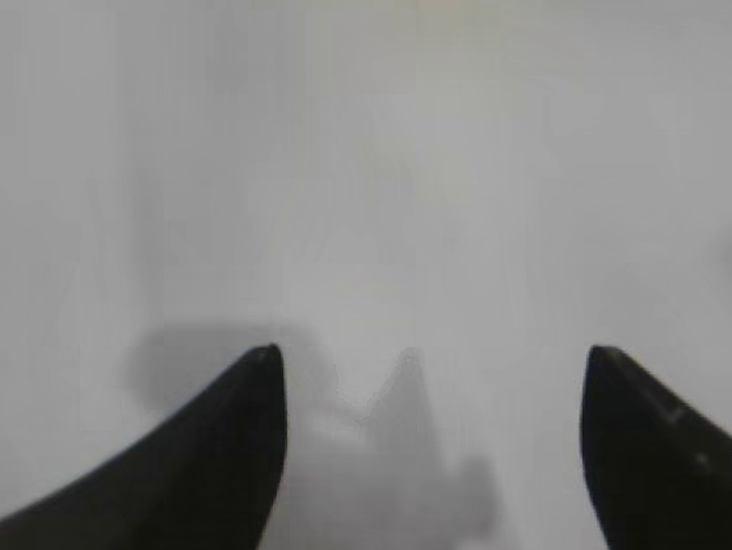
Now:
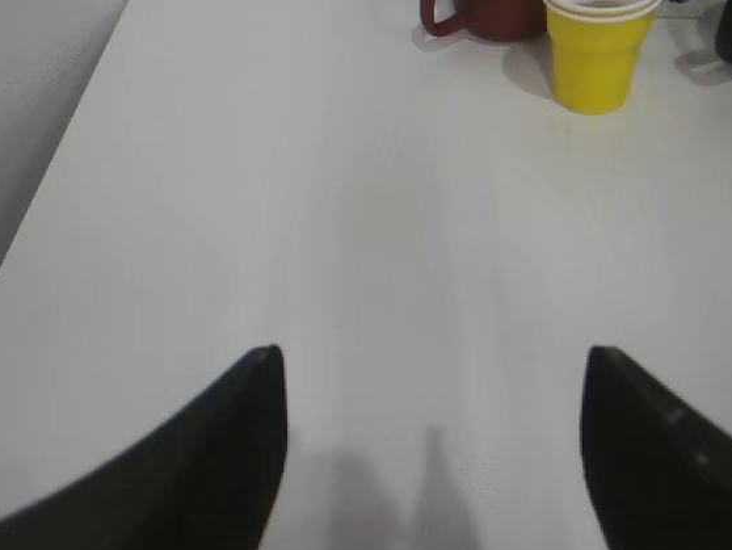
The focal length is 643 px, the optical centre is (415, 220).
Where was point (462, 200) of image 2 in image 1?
[308, 110]
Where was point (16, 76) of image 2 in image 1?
out of view
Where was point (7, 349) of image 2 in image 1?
out of view
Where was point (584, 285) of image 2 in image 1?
[456, 190]
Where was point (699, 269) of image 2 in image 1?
[572, 151]
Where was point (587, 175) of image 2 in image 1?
[443, 58]
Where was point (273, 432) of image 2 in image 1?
on the gripper
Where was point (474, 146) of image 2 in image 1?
[311, 40]
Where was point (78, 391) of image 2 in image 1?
out of view
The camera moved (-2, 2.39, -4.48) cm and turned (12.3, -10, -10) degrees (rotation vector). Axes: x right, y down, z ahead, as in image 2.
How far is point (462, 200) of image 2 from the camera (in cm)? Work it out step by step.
Same point in image 1: (308, 110)
Lens distortion: small
Without the rotation = (308, 110) rotated by (-12.3, 10, 10) degrees = (430, 242)
Parallax in y = 242 - 200 = 42 px
Pixels from centre = 242 - 220 = 22 px
Depth = (focal length * move down - pixels from centre * move ahead) / parallax = (643 * 2.39 - 22 * (-4.48)) / 42 = (1536.77 - (-98.56)) / 42 = 1635.33 / 42 = 38.9 cm
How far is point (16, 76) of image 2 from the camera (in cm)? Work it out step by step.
Same point in image 1: out of view, so can't triangulate
Depth ≈ 48.5 cm
